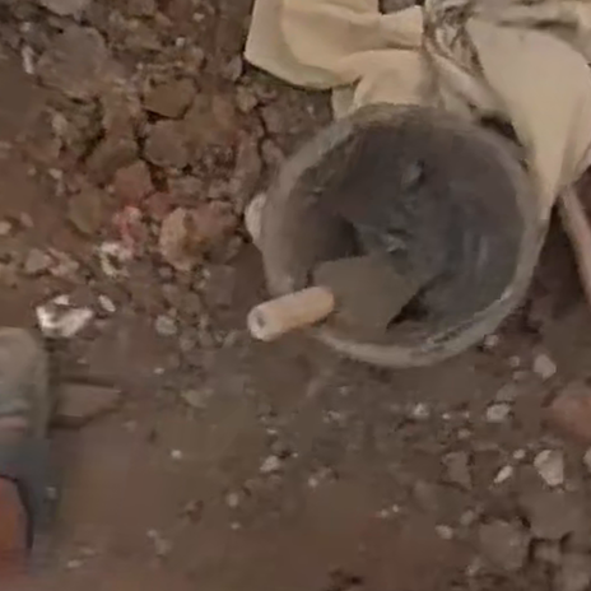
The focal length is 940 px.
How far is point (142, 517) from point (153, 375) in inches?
6.42

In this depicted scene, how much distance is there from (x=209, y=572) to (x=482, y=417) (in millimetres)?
358

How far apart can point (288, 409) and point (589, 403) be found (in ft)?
1.083

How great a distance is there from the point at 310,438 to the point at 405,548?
0.522ft

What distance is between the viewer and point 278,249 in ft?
2.953

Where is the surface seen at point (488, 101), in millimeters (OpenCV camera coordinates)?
(208, -210, 988)

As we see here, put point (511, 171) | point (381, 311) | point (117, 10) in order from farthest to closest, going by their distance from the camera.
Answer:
point (117, 10) → point (381, 311) → point (511, 171)

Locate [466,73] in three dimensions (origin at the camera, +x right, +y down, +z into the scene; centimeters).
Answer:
(18.8, -24.5, 101.1)

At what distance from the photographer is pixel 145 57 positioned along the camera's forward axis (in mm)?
1136

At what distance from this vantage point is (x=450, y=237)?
97.7cm

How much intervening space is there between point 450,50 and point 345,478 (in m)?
0.491

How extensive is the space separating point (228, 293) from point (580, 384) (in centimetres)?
40.0

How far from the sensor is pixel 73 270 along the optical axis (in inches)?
44.61

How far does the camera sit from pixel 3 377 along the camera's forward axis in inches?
42.01

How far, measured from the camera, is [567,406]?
0.983 metres

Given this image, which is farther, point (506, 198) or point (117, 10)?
point (117, 10)

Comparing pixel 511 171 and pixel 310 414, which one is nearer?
pixel 511 171

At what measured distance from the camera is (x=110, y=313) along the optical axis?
111.8 centimetres

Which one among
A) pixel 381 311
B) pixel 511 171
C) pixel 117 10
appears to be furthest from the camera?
pixel 117 10

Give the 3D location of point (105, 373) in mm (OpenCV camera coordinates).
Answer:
(-218, 90, 1121)

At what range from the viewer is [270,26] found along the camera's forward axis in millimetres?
1081

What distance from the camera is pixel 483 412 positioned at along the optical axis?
39.80 inches
